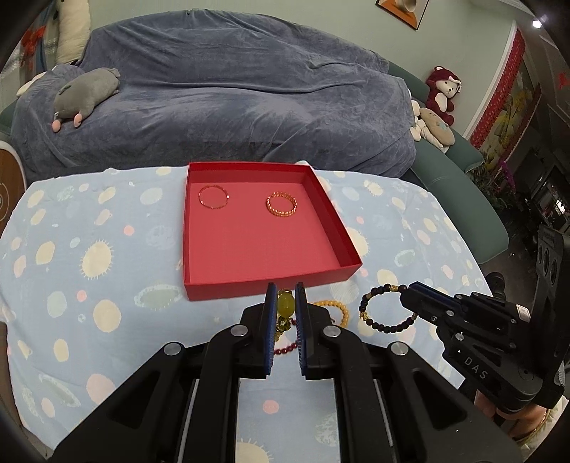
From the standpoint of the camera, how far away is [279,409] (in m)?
0.19

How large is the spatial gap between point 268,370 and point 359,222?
1.368 feet

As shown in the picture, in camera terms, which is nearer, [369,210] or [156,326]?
[156,326]

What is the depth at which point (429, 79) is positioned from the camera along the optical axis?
1436 millimetres

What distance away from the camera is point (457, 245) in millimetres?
510

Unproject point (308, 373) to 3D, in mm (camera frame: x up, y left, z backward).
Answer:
(-50, -8, -65)

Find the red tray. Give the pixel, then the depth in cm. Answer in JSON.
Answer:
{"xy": [342, 228], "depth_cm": 34.6}

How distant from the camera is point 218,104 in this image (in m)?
0.78

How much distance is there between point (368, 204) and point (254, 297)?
1.173ft

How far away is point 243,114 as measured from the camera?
31.14 inches

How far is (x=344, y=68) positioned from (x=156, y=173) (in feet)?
4.40

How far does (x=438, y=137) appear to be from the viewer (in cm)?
139.5

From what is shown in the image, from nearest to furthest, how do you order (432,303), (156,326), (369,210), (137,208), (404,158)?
(432,303)
(156,326)
(137,208)
(369,210)
(404,158)

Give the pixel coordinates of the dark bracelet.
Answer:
[387, 308]

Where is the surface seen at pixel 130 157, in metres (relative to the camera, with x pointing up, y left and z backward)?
(0.298, 0.629, -0.691)

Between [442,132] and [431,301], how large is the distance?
194.2cm

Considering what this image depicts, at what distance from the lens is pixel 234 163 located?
388 mm

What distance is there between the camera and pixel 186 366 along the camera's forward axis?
0.06 metres

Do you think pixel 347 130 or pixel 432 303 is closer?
pixel 432 303
